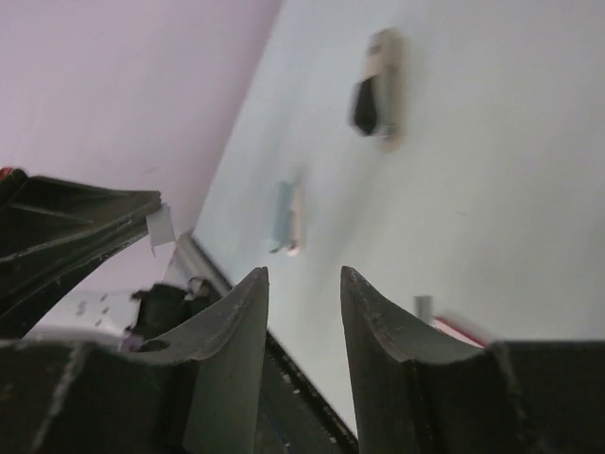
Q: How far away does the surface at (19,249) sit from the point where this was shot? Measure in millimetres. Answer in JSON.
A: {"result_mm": 194}
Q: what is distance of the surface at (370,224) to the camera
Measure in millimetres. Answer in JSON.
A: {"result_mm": 436}
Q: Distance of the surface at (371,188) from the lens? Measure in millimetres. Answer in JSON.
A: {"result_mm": 449}
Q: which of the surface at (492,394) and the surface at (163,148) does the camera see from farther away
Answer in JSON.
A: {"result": "surface at (163,148)"}
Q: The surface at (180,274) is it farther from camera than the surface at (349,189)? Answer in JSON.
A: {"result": true}
